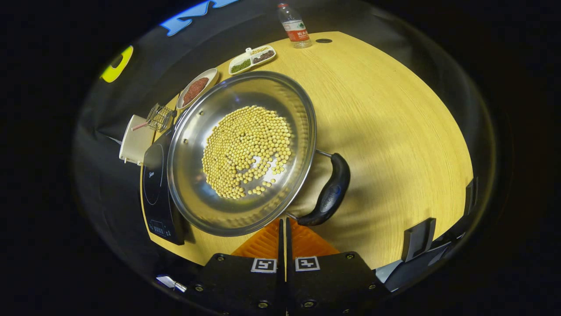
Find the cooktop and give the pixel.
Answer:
[158,192]

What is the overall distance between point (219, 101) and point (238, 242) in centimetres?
30.0

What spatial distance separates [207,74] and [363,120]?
21.85 inches

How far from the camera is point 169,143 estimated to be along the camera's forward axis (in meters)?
0.28

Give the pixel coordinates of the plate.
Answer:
[197,88]

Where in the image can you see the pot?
(205,206)

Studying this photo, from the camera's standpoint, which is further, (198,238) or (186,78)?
(186,78)

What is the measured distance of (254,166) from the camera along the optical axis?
0.679 ft

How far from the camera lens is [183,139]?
23.9cm

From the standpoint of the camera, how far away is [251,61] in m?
0.31

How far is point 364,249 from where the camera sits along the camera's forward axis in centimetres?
13.7

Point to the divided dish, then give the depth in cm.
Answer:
(256,57), 31.9 cm

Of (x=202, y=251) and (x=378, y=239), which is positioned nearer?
(x=378, y=239)

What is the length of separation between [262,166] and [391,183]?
19.3 centimetres

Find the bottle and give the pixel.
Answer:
(294, 26)

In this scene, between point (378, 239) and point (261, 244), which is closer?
point (261, 244)

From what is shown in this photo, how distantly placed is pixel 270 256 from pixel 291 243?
2.2 centimetres

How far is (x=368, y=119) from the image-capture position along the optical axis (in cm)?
18.6

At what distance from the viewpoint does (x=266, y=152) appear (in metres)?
0.20

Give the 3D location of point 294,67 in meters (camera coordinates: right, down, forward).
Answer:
(0.032, -0.261, 0.269)

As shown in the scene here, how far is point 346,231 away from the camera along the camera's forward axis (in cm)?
15.6

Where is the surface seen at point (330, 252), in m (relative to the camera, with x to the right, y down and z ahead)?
(0.035, 0.074, 0.076)
